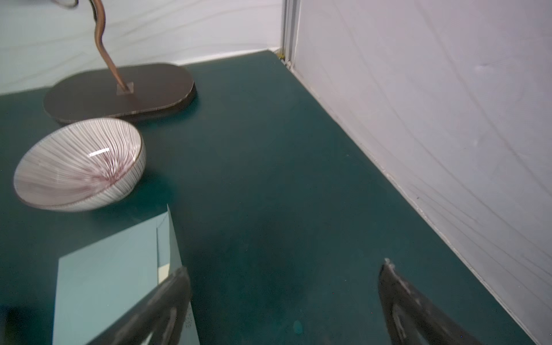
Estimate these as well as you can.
Left or right of the claw is the pale blue envelope located at (113, 280)? Tell me briefly.
Left, I think.
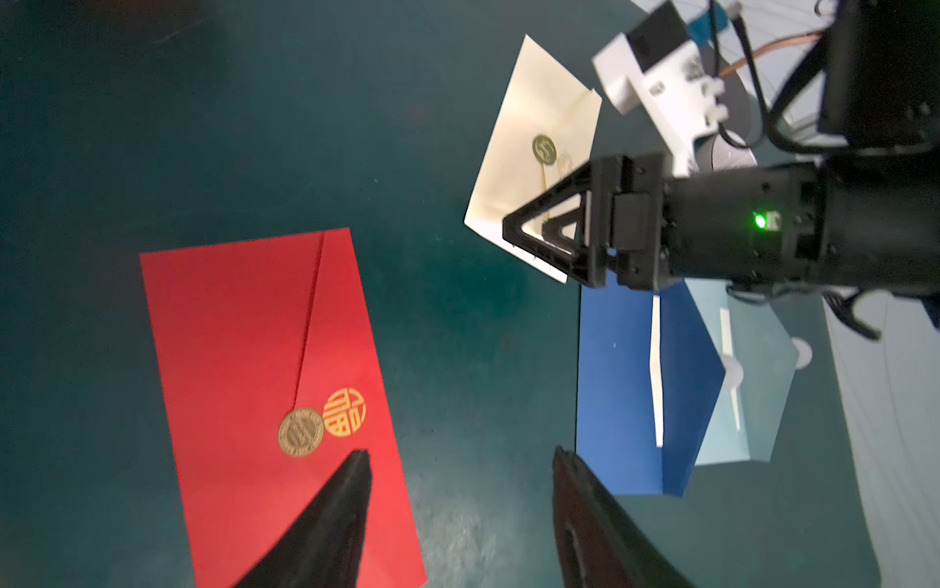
Left or right of the claw is the red envelope located at (244, 356)? Tell me briefly.
Left, I think.
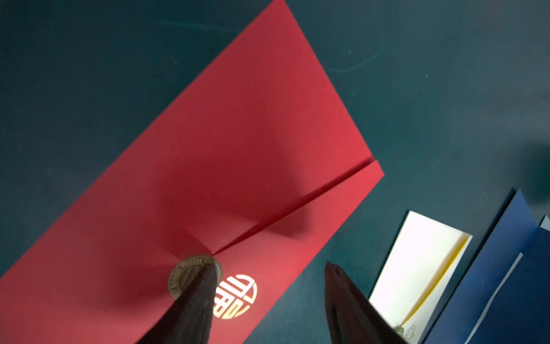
Left or right of the claw is the red envelope located at (238, 134)? Tell me briefly.
Left, I think.
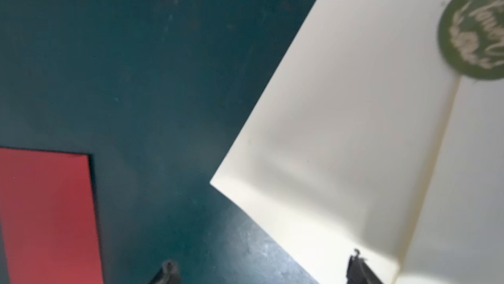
Left or right of the claw is the cream envelope located at (386, 140)? Tell me briefly.
Right, I think.
